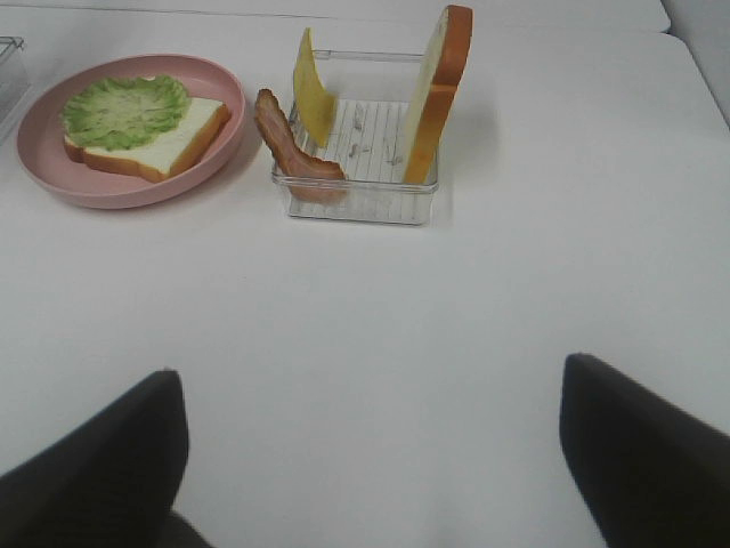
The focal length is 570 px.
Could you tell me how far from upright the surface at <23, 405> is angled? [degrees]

90 deg

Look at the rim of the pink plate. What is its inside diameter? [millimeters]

198 mm

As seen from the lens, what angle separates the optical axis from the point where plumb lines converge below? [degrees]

38 deg

